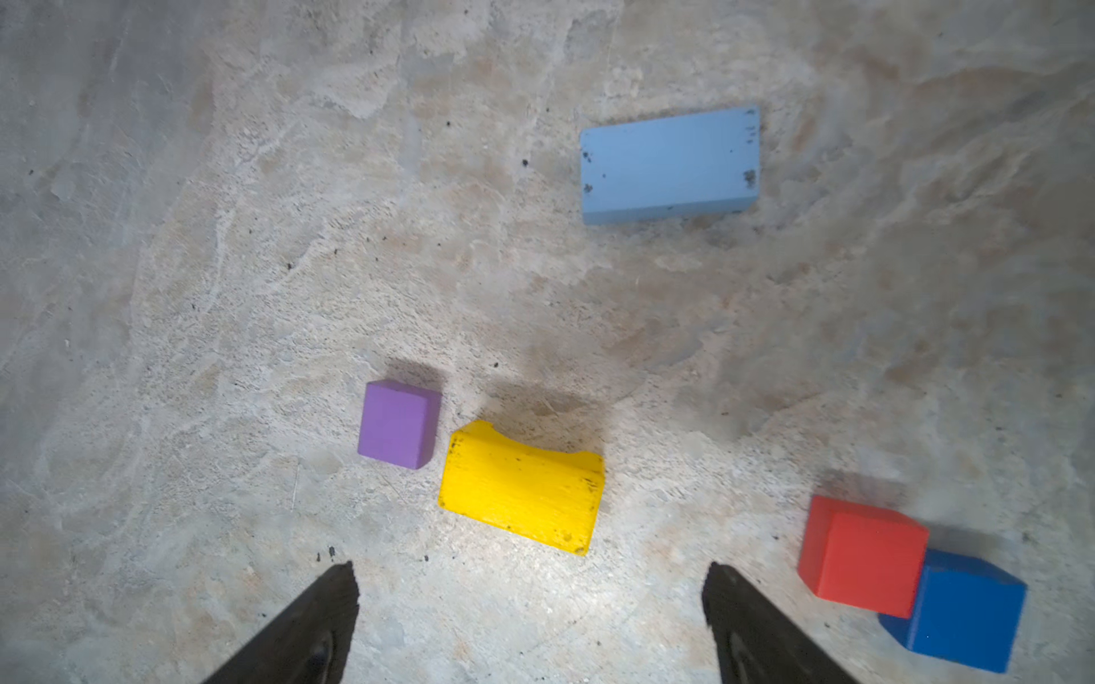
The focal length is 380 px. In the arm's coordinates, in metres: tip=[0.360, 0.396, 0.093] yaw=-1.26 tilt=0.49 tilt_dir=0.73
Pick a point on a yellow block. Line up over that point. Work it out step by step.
Yellow block: pixel (530, 490)
Spot straight below the gripper: (549, 517)
Error right in the image ≈ -0.007 m
Error up in the image ≈ 0.008 m
Image right, in the arm's axes = (cos(yaw), sin(yaw)) = (cos(-1.26), sin(-1.26)) = (0.306, -0.952)
Image up, in the arm's axes = (-sin(yaw), cos(yaw)) = (0.952, 0.306)
Move = error right × image right + error up × image up = -0.007 × (0.306, -0.952) + 0.008 × (0.952, 0.306) = (0.005, 0.009) m
New position = tip + move = (0.360, 0.396) + (0.005, 0.009) = (0.365, 0.405) m
Distance to move = √(0.005² + 0.009²) = 0.010 m
Lined up before the move (within 0.02 m)? 0.010 < 0.02, so yes
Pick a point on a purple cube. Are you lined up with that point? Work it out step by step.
Purple cube: pixel (401, 411)
Spot straight below the gripper: (549, 517)
Error right in the image ≈ -0.064 m
Error up in the image ≈ 0.033 m
Image right, in the arm's axes = (cos(yaw), sin(yaw)) = (cos(-1.26), sin(-1.26)) = (0.306, -0.952)
Image up, in the arm's axes = (-sin(yaw), cos(yaw)) = (0.952, 0.306)
Move = error right × image right + error up × image up = -0.064 × (0.306, -0.952) + 0.033 × (0.952, 0.306) = (0.012, 0.071) m
New position = tip + move = (0.360, 0.396) + (0.012, 0.071) = (0.372, 0.467) m
Distance to move = √(0.012² + 0.071²) = 0.072 m
Lined up (within 0.02 m)? 0.072 ≥ 0.02, so no
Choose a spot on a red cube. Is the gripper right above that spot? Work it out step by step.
Red cube: pixel (864, 545)
Spot straight below the gripper: (549, 517)
Error right in the image ≈ 0.108 m
Error up in the image ≈ -0.007 m
Image right, in the arm's axes = (cos(yaw), sin(yaw)) = (cos(-1.26), sin(-1.26)) = (0.306, -0.952)
Image up, in the arm's axes = (-sin(yaw), cos(yaw)) = (0.952, 0.306)
Move = error right × image right + error up × image up = 0.108 × (0.306, -0.952) + (-0.007) × (0.952, 0.306) = (0.026, -0.105) m
New position = tip + move = (0.360, 0.396) + (0.026, -0.105) = (0.386, 0.291) m
Distance to move = √(0.026² + (-0.105)²) = 0.108 m
Lined up (within 0.02 m)? 0.108 ≥ 0.02, so no
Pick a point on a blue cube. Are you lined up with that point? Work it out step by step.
Blue cube: pixel (964, 623)
Spot straight below the gripper: (549, 517)
Error right in the image ≈ 0.139 m
Error up in the image ≈ -0.030 m
Image right, in the arm's axes = (cos(yaw), sin(yaw)) = (cos(-1.26), sin(-1.26)) = (0.306, -0.952)
Image up, in the arm's axes = (-sin(yaw), cos(yaw)) = (0.952, 0.306)
Move = error right × image right + error up × image up = 0.139 × (0.306, -0.952) + (-0.030) × (0.952, 0.306) = (0.014, -0.142) m
New position = tip + move = (0.360, 0.396) + (0.014, -0.142) = (0.374, 0.254) m
Distance to move = √(0.014² + (-0.142)²) = 0.143 m
Lined up (within 0.02 m)? 0.143 ≥ 0.02, so no
